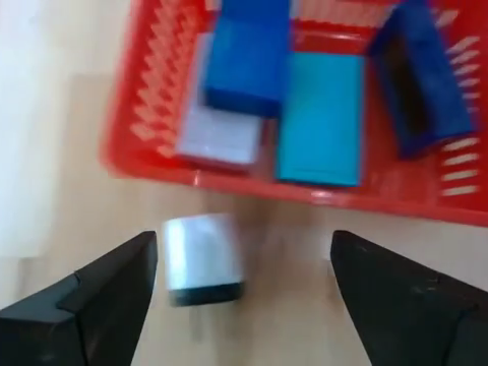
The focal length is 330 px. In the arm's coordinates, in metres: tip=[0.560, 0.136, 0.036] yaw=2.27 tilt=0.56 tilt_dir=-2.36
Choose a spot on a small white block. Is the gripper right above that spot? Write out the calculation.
Small white block: at (199, 260)
Where the gripper would land: (243, 246)
Offset right in the image ≈ -0.017 m
Offset up in the image ≈ -0.005 m
Image right, in the arm's axes = (cos(yaw), sin(yaw)) = (cos(2.27), sin(2.27)) = (-0.644, 0.765)
Image up, in the arm's axes = (-sin(yaw), cos(yaw)) = (-0.765, -0.644)
Move = offset right · image right + offset up · image up = -0.017 · (-0.644, 0.765) + (-0.005) · (-0.765, -0.644) = (0.015, -0.010) m
Goal = tip + move = (0.560, 0.136) + (0.015, -0.010) = (0.575, 0.126) m
Distance to move = √(0.015² + (-0.010)²) = 0.018 m
Lined up (within 0.02 m)? 0.018 < 0.02, so yes
